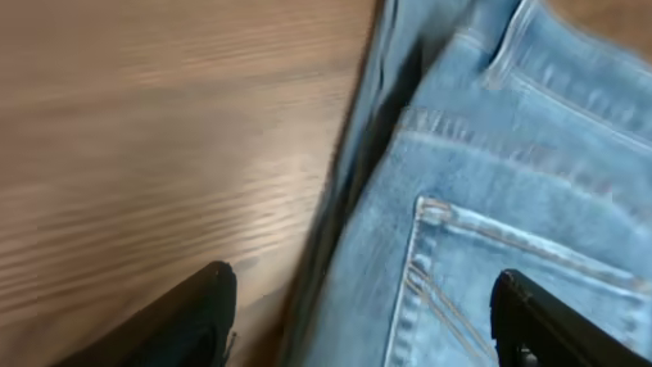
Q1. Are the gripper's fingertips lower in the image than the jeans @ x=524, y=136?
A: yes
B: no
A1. A

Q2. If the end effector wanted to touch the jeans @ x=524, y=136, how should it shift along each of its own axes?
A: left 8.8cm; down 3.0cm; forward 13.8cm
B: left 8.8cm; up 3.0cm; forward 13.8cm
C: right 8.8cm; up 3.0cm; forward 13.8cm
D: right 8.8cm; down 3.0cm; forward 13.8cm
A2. D

